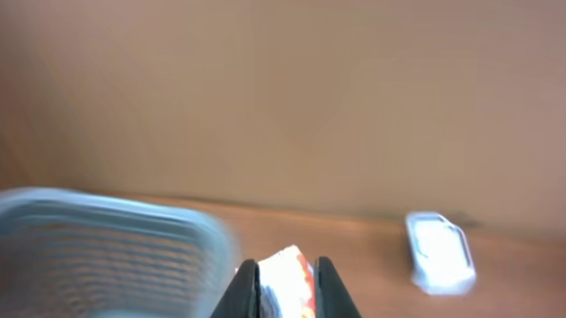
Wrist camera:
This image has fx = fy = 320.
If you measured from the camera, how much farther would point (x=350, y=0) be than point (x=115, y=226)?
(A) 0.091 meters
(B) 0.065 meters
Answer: B
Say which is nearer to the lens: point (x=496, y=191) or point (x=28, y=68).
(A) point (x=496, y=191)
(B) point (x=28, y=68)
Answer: B
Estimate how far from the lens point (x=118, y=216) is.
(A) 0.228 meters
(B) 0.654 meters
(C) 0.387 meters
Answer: C
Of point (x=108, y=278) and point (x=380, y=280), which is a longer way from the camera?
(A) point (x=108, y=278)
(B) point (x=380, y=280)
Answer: B
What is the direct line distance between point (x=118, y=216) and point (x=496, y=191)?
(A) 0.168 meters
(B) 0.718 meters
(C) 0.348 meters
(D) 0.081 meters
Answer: B
